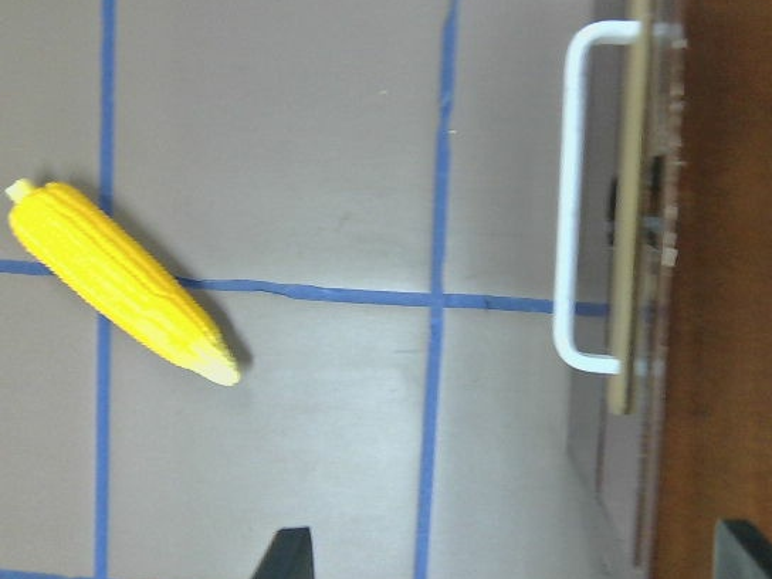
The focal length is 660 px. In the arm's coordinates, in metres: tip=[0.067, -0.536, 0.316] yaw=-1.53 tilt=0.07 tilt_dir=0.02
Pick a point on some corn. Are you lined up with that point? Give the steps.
Corn: pixel (58, 224)
Spot straight below the gripper: (478, 360)
Gap right in the picture ≈ -0.276 m
Gap up in the picture ≈ 0.100 m
Picture right, in the arm's axes = (cos(yaw), sin(yaw)) = (cos(-1.53), sin(-1.53)) = (0.041, -0.999)
Picture up, in the arm's axes = (-sin(yaw), cos(yaw)) = (0.999, 0.041)
Move = gap right * picture right + gap up * picture up = -0.276 * (0.041, -0.999) + 0.100 * (0.999, 0.041) = (0.089, 0.280) m
Goal = tip + move = (0.067, -0.536) + (0.089, 0.280) = (0.156, -0.256) m
Length of the move = sqrt(0.089^2 + 0.280^2) = 0.294 m
Lined up (within 0.02 m)? 0.294 >= 0.02, so no
